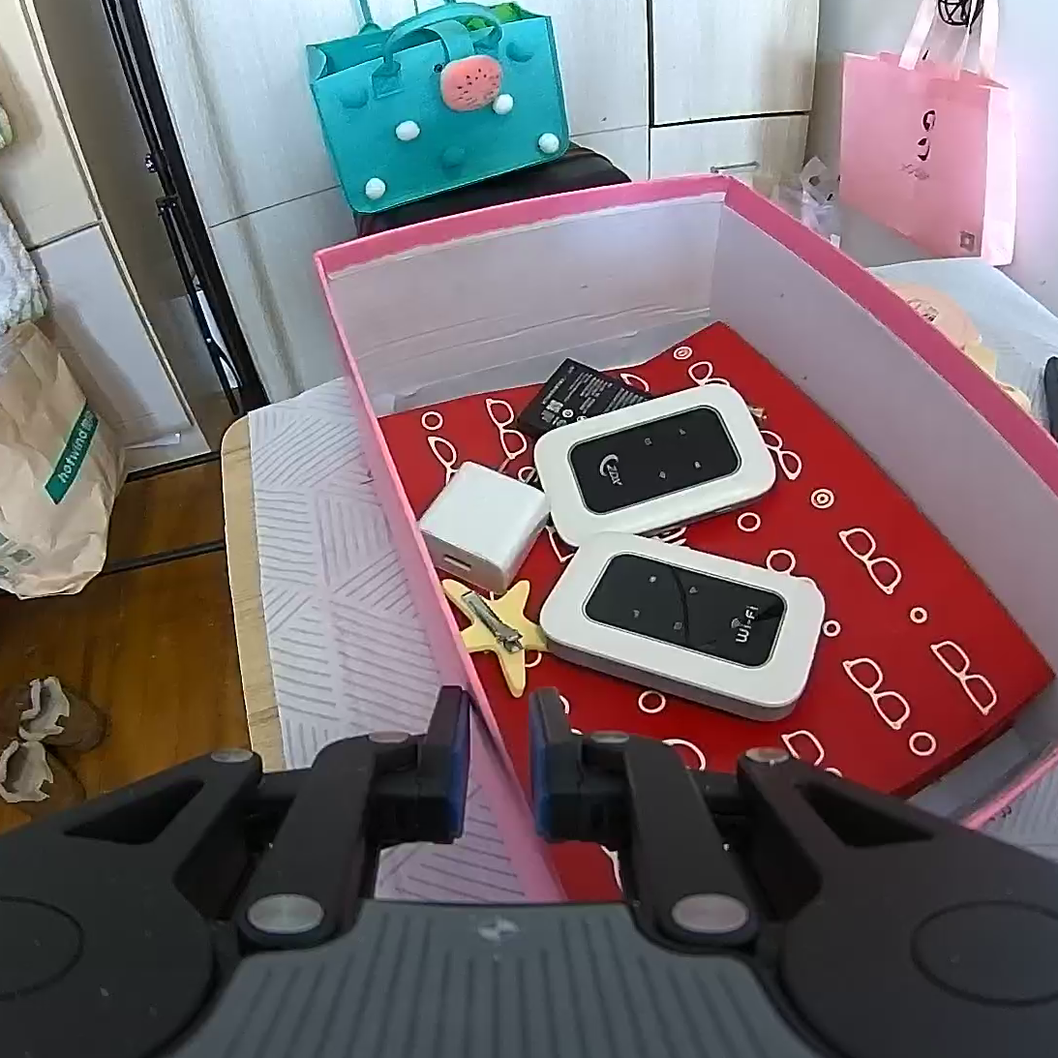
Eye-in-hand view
1. 0.06m wide hole, the white charger pass or not
(a) No
(b) Yes
(b) Yes
2. how far away is the pink box at x=919, y=327 from the dark battery at x=575, y=395
(a) 0.16m
(b) 0.09m
(a) 0.16m
3. How far is the white charger at x=483, y=526 to the yellow star clip at x=498, y=622?
(a) 0.09m
(b) 0.04m
(c) 0.03m
(d) 0.06m
(b) 0.04m
4. Which sits further from the lens, the pink box or the dark battery?
(a) the pink box
(b) the dark battery
(b) the dark battery
